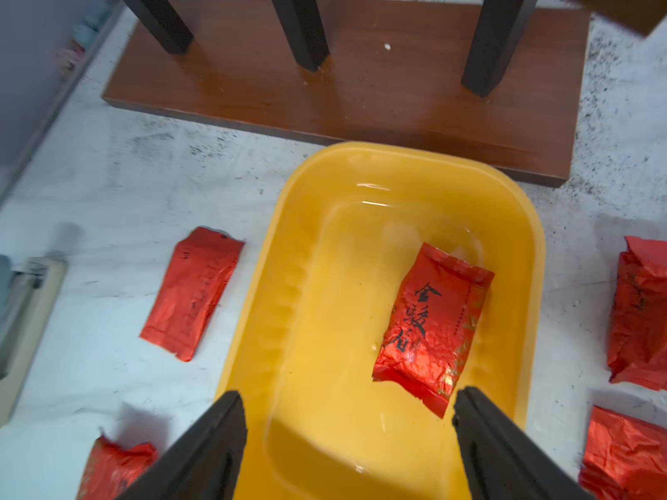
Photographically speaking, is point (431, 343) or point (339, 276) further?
point (339, 276)

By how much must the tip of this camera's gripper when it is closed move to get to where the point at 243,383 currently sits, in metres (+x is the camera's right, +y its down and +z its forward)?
(-0.063, 0.032, 0.090)

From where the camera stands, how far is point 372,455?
7.96 inches

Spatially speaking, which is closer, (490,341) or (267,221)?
(490,341)

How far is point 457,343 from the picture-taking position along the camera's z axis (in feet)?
0.604

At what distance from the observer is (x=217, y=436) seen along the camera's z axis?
8.2 cm

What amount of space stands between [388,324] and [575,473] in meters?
0.148

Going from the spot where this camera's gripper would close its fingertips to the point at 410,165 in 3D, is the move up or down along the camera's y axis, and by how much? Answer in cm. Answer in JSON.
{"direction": "up", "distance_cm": 10.2}

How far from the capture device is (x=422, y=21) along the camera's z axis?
25.5 cm

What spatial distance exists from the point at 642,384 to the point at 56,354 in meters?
0.480

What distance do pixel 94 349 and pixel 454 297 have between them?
323 millimetres

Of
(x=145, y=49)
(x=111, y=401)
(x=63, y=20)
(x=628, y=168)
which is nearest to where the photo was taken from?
(x=628, y=168)

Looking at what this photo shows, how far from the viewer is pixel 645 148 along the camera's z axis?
0.679ft

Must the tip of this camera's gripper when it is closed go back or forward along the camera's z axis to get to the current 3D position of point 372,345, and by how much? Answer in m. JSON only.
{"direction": "forward", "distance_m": 0.121}

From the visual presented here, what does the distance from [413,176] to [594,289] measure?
0.155 meters

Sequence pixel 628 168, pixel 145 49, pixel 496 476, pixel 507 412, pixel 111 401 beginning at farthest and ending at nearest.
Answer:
pixel 145 49
pixel 111 401
pixel 628 168
pixel 507 412
pixel 496 476

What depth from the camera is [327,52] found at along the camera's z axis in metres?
0.267

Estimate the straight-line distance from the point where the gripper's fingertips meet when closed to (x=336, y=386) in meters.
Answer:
0.130

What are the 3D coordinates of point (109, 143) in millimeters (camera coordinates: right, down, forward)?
(-252, -112, 329)

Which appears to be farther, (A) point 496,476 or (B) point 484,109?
(B) point 484,109

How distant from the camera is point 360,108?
9.90 inches

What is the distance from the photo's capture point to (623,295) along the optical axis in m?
0.185

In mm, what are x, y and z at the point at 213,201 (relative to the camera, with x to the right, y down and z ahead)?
(-118, -45, 283)

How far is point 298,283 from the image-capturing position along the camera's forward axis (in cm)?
23.3

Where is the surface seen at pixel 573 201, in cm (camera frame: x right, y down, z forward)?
(19.0, -3.6, 21.1)

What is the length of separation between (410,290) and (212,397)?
18.3 cm

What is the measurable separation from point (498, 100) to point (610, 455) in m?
0.246
